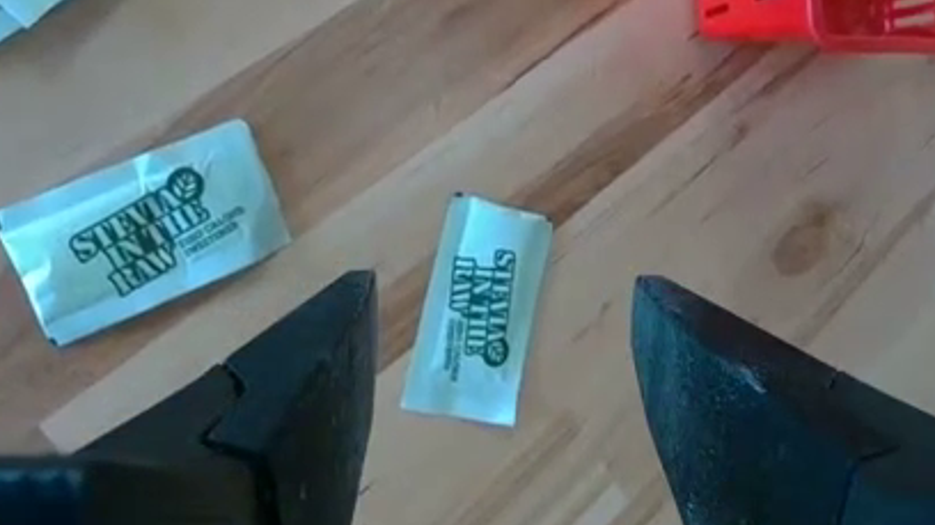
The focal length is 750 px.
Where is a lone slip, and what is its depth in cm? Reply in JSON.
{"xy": [480, 310], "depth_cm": 21.8}
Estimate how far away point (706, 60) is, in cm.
25.2
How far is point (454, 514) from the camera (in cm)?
21.5
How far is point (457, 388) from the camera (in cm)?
21.5
